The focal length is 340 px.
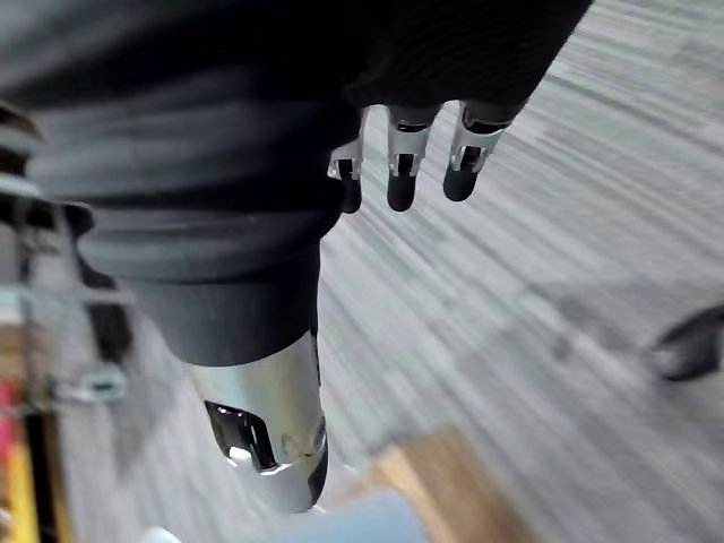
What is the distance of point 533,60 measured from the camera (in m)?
0.08

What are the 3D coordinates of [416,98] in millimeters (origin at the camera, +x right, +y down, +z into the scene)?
(14, -41, 76)

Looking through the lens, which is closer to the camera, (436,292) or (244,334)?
(244,334)

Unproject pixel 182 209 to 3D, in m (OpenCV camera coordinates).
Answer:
(-0.025, -0.011, 0.050)

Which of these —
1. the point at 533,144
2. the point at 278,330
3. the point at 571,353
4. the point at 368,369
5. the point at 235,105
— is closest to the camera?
the point at 235,105

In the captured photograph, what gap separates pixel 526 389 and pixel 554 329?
0.12m

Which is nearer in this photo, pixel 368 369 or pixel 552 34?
pixel 552 34

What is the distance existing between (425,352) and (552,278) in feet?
0.93

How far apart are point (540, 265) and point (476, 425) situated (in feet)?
1.07

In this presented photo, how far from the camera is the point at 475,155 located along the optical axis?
0.15 metres

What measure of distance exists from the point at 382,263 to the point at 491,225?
10.19 inches

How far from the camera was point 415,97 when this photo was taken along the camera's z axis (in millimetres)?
75

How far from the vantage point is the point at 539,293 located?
2.068ft

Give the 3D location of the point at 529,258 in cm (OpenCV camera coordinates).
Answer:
(33.4, -4.7, 64.9)

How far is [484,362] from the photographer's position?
0.66 metres

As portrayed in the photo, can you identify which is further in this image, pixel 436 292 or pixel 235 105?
pixel 436 292

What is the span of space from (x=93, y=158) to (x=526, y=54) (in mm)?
83

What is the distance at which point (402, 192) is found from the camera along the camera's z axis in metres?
0.20

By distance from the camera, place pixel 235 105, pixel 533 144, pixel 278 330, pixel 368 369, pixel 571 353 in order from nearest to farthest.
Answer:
pixel 235 105 < pixel 278 330 < pixel 571 353 < pixel 533 144 < pixel 368 369

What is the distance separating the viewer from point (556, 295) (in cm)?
61.5

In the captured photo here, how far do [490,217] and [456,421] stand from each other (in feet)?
1.37

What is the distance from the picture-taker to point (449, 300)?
726mm

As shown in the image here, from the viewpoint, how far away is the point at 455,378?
2.258ft
